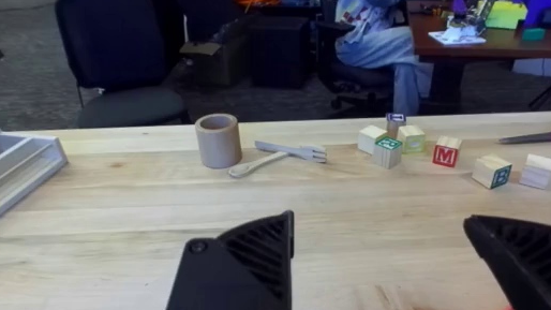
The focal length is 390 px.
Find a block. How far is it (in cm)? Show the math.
Position in the image: (493, 167)
Edges: (487, 187), (496, 155)
Size in the image = √((496 − 487)² + (187 − 155)²) = 33 px
Actual size ≈ 4.1 cm
Distance = focal length × actual size / size in the image = 390 × 4.1 / 33 = 48.5 cm
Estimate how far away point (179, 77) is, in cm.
270.0
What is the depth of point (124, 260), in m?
0.405
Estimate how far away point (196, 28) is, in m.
2.382
